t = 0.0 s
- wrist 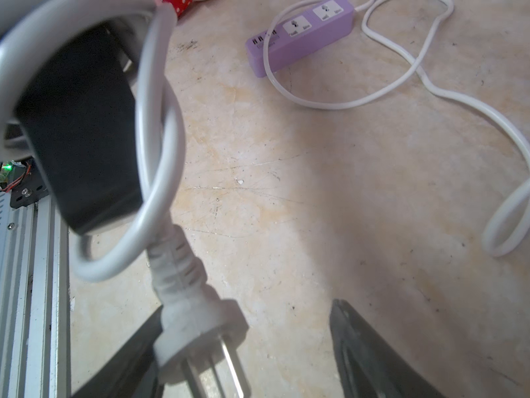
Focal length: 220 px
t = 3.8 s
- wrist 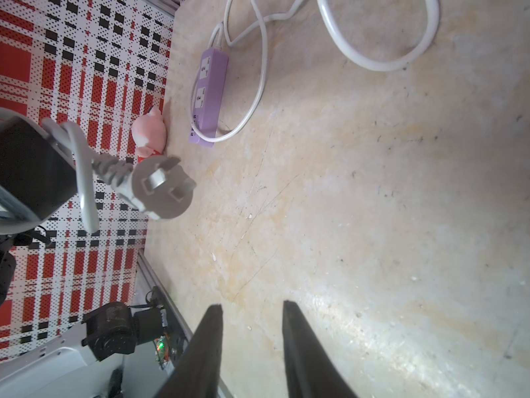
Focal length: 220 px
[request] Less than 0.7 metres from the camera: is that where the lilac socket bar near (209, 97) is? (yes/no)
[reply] yes
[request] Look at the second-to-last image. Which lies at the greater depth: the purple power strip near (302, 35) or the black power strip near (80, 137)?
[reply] the purple power strip
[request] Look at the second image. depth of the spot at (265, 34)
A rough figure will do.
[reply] 0.32 metres
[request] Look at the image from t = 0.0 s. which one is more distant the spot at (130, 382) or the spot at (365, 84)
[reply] the spot at (365, 84)
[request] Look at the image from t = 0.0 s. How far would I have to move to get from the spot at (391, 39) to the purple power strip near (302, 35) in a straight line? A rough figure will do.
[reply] 0.13 metres
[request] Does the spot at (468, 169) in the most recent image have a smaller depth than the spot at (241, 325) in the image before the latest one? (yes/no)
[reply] no
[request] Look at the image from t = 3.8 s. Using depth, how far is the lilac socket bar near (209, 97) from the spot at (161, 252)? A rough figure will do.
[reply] 0.40 metres
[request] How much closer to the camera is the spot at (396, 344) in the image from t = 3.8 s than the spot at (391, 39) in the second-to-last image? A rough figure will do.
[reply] 0.15 metres
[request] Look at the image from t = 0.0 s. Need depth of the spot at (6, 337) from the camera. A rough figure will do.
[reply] 0.25 metres
